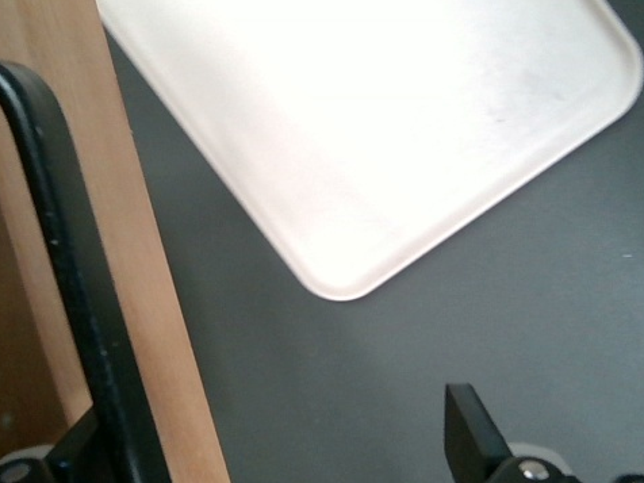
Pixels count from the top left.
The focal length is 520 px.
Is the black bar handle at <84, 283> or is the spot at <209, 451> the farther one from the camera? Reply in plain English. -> Checking the black bar handle at <84, 283> against the spot at <209, 451>, the farther from the camera turns out to be the spot at <209, 451>.
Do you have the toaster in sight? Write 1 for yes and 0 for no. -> 0
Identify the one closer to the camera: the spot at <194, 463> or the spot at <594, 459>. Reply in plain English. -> Of the spot at <194, 463> and the spot at <594, 459>, the shallower in depth is the spot at <194, 463>.
